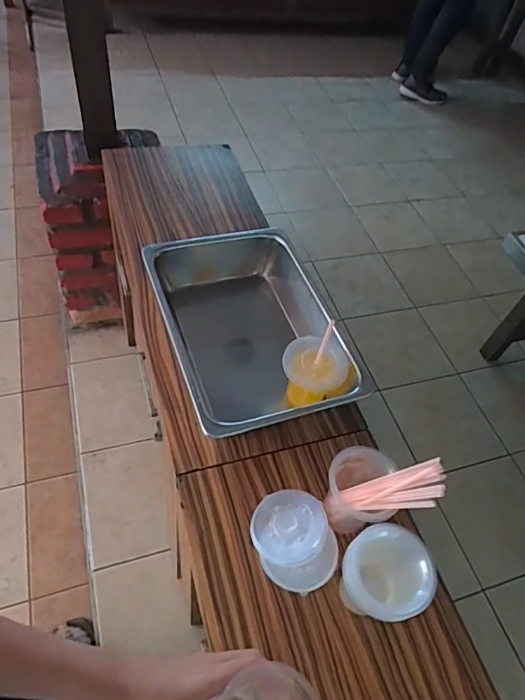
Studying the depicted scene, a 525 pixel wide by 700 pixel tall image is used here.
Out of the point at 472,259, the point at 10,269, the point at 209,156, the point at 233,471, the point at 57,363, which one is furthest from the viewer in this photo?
the point at 472,259

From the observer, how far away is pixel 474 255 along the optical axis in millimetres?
1839

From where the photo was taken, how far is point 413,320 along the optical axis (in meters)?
1.68

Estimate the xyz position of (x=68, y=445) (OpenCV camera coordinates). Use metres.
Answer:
(-0.538, 0.266, 1.352)

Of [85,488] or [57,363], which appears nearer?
[85,488]

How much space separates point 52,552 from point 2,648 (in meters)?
0.93

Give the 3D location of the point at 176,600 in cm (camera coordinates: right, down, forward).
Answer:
(-19.1, 55.6, 108.4)

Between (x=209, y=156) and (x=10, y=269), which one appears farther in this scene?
(x=10, y=269)

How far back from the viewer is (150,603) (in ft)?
3.53

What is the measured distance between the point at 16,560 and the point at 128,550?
0.934 feet

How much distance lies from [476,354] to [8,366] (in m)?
1.48

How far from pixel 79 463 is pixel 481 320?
1366 mm

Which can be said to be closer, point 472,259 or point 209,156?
point 209,156

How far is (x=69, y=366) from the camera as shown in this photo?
1.41 m

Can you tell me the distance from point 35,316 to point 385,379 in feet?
3.71

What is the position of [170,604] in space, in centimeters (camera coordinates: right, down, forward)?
(-20.4, 56.4, 107.8)

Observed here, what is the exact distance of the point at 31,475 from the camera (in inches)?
51.08

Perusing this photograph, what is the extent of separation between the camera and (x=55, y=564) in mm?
1162

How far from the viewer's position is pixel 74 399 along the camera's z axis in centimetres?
135.0

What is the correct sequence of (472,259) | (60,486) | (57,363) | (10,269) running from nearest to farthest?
(60,486), (57,363), (10,269), (472,259)

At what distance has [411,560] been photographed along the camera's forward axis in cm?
50.7

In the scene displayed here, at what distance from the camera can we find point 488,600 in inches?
45.99

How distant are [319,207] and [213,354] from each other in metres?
1.35
